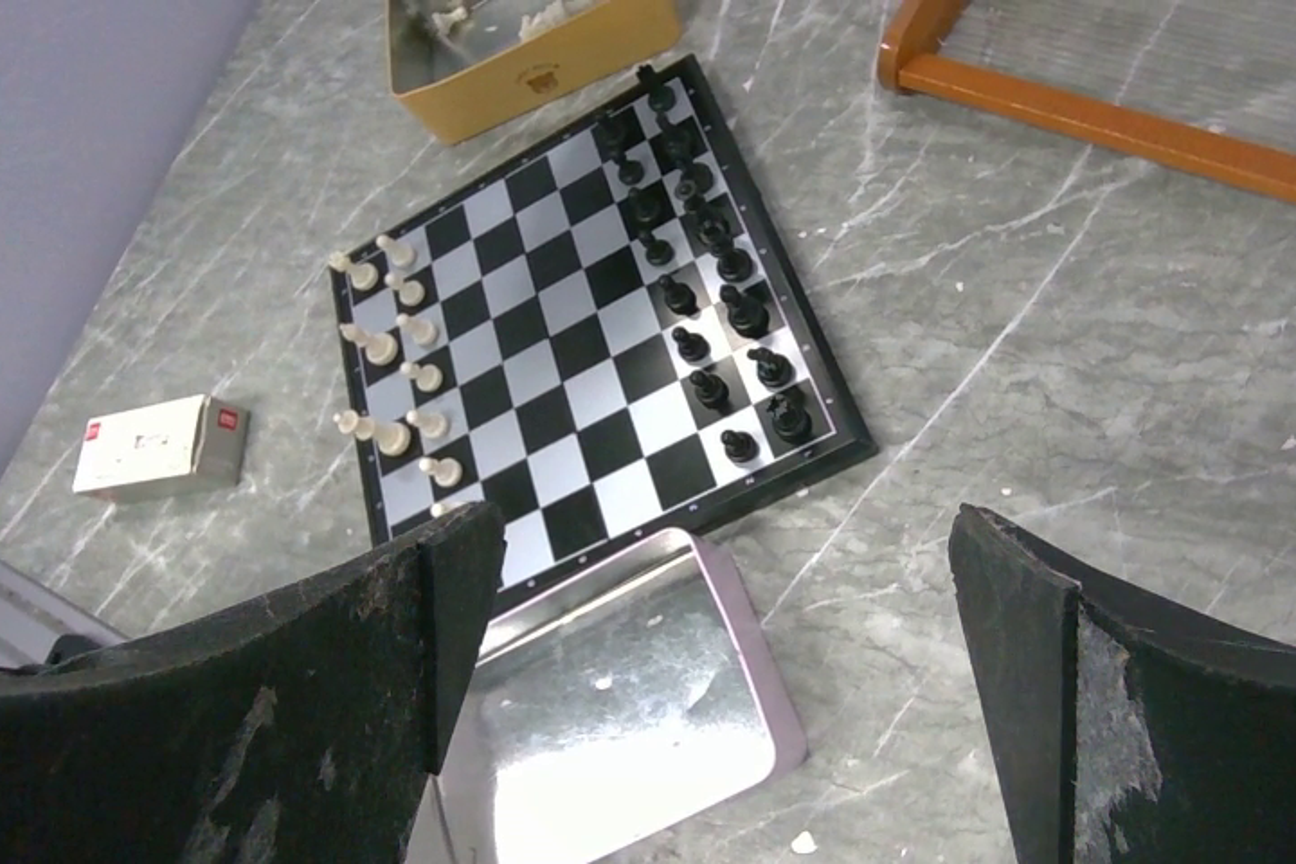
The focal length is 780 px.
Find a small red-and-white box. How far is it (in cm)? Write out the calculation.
Location: (159, 449)
Edge pixels: (80, 461), (244, 436)
Size in the image = √((244 − 80)² + (461 − 436)²) = 166 px
Real size ≈ 11.3 cm
Distance from the camera = focal length × real size ÷ size in the image = 780 × 11.3 ÷ 166 = 53.1 cm
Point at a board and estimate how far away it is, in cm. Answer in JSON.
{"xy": [584, 431], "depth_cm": 42.2}
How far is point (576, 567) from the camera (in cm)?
40.0
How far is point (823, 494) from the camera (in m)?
0.39
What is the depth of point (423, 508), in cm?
44.1
